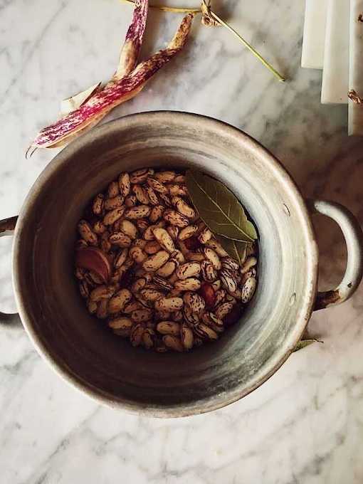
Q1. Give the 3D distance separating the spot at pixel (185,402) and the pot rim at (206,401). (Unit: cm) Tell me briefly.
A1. 1.7 cm

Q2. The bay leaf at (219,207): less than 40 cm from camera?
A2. no

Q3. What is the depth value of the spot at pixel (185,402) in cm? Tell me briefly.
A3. That's 65.2 cm.

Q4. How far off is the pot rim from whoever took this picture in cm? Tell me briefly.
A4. It's 64.2 cm away.

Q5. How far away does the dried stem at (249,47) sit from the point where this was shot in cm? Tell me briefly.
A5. Looks like 73.0 cm.

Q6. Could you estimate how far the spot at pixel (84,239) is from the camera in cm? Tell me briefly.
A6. Looks like 71.4 cm.

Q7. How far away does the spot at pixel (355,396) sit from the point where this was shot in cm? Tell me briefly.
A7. Its depth is about 74.5 cm.

